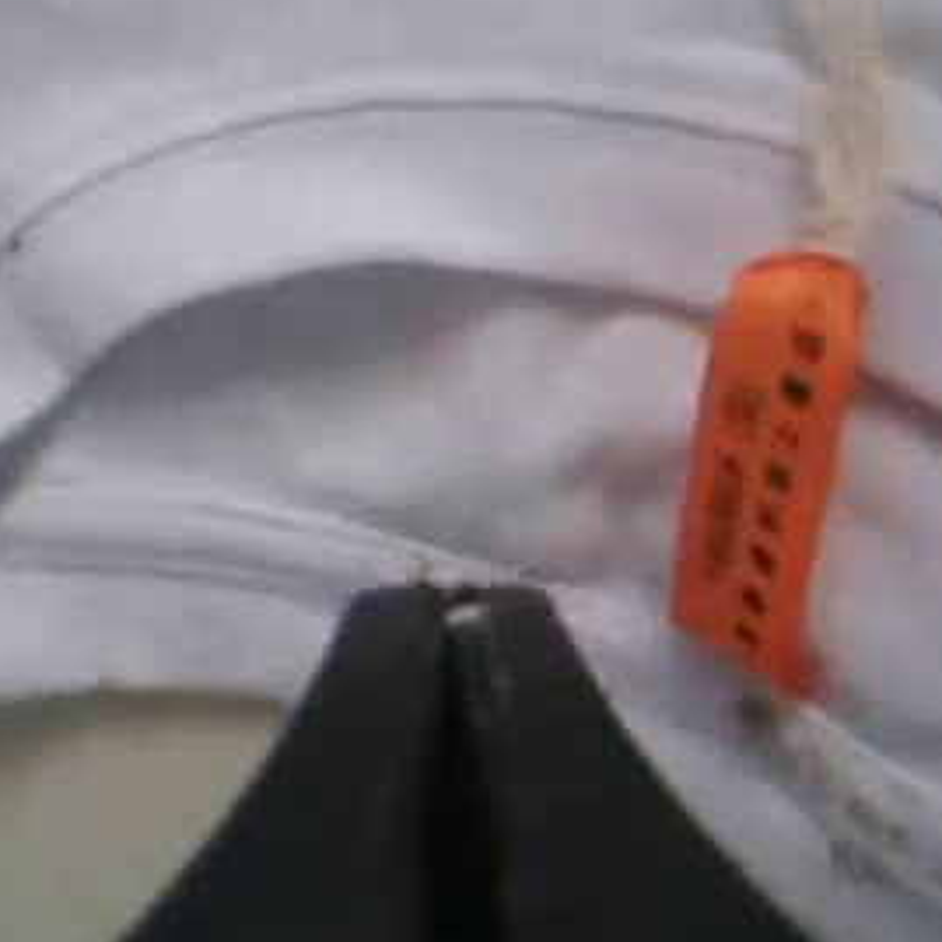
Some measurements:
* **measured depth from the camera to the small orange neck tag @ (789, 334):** 16 centimetres
